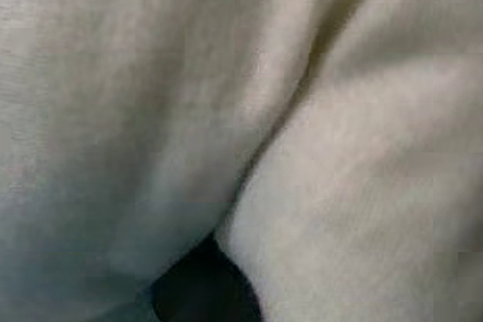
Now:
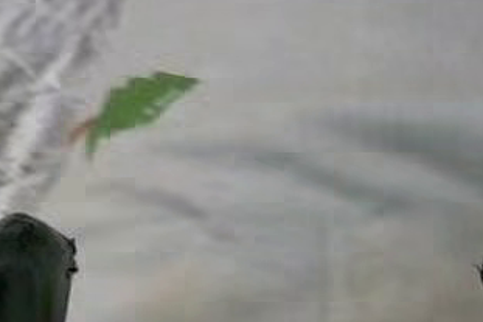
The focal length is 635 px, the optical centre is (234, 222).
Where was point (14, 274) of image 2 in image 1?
on the gripper
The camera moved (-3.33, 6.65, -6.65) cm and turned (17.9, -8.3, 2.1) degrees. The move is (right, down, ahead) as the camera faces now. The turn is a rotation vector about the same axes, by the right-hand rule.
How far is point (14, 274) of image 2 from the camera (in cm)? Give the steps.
Same point in image 1: it moves with the camera, so can't triangulate
Depth ≈ 7.6 cm
